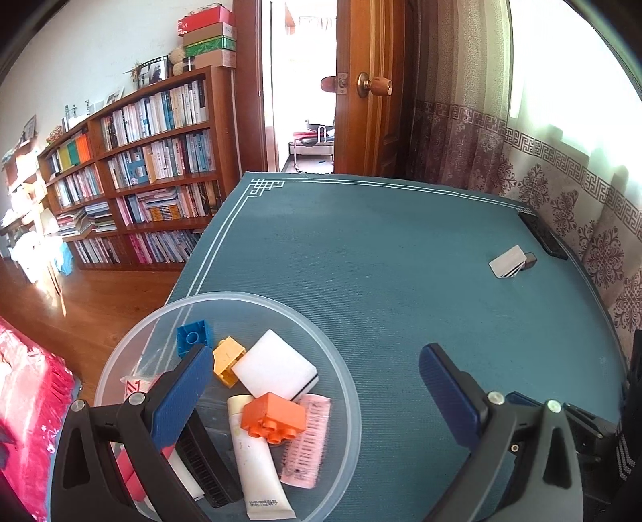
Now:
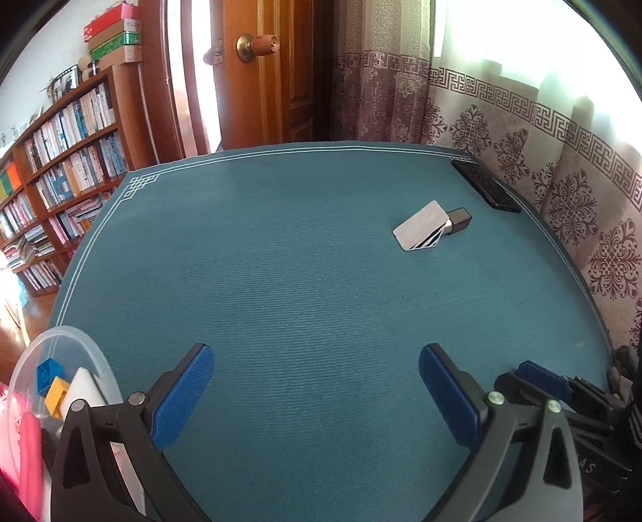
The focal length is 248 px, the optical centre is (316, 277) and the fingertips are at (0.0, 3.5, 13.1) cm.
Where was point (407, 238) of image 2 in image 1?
[498, 269]
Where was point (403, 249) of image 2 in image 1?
[496, 276]
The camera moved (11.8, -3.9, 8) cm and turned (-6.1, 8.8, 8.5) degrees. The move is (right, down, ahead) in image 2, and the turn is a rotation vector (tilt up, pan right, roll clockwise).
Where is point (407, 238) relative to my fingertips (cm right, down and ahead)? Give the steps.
In image 1: (498, 269)
Lens distortion: too large to triangulate
Estimated depth ≈ 24.2 cm
Right of the camera ≈ 9.3 cm
Down from the camera ≈ -4.0 cm
Offset = (right, down, depth) − fingertips = (9.3, -4.0, 24.2) − (0.0, 3.5, 13.1) = (9.3, -7.5, 11.1) cm
Between the fingers? no
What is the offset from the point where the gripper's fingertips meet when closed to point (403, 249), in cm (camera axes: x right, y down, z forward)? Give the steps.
In image 1: (496, 276)
Lens distortion: too large to triangulate
Estimated depth ≈ 24.3 cm
Right of the camera ≈ 9.0 cm
Down from the camera ≈ -2.9 cm
Offset = (right, down, depth) − fingertips = (9.0, -2.9, 24.3) − (0.0, 3.5, 13.1) = (9.0, -6.4, 11.2) cm
Between the fingers? no
